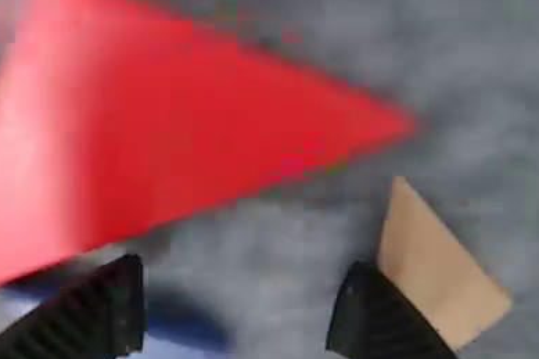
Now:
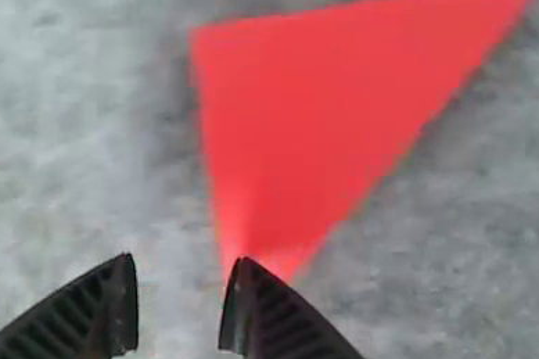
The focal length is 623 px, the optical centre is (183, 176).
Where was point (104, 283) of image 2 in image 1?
on the gripper
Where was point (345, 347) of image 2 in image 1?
on the gripper
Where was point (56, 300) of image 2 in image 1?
on the gripper
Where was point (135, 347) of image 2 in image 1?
on the gripper
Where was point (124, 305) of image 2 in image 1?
on the gripper
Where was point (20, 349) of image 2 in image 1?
on the gripper
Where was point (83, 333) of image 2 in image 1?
on the gripper
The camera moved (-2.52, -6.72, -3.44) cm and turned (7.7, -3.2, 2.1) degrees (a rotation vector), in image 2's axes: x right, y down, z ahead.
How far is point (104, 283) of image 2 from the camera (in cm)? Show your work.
Match in image 1: it moves with the camera, so can't triangulate
Estimated depth ≈ 11.4 cm
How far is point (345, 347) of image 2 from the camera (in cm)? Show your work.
Match in image 1: it moves with the camera, so can't triangulate
Estimated depth ≈ 10.0 cm
